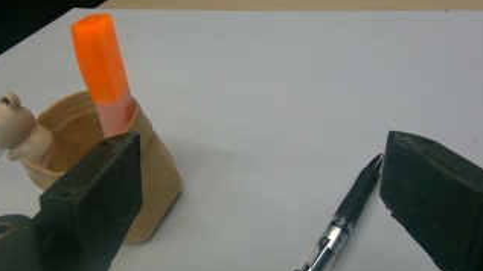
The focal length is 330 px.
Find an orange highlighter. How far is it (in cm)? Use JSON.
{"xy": [99, 61], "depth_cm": 15.9}
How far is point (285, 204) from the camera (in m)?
0.204
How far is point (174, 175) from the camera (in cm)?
21.8
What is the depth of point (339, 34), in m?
0.325
